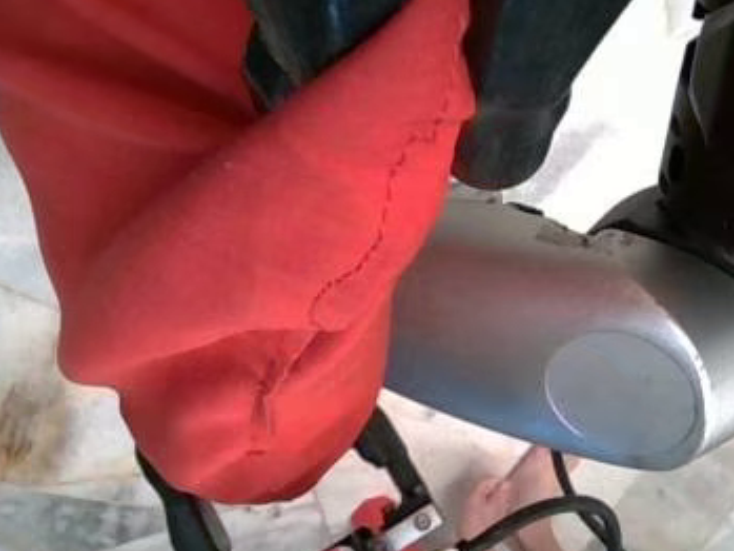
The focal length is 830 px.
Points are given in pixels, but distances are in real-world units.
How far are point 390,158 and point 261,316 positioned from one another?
0.035m

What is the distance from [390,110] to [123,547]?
1.240 meters

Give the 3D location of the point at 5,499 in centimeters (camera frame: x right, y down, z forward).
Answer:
(-45.7, 28.2, 107.7)

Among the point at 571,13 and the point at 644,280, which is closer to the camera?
the point at 571,13

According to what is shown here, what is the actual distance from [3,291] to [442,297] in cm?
75.5

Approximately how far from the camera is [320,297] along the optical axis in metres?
0.091

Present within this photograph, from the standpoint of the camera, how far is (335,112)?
6.6 centimetres

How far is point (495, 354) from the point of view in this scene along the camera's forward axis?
0.297m

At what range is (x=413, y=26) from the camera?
6.0 cm

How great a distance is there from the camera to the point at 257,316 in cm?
9.8

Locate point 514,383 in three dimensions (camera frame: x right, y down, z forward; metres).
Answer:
(0.052, 0.038, 0.298)

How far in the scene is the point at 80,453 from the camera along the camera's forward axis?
107.9 centimetres

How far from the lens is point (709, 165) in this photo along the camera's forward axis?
0.247 metres

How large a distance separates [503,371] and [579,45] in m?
0.241

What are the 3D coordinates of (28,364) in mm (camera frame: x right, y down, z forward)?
(-396, 104, 986)

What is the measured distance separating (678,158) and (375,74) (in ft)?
0.775

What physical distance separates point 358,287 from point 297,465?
0.534ft

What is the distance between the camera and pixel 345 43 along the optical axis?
0.060 m

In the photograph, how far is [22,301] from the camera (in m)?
0.943
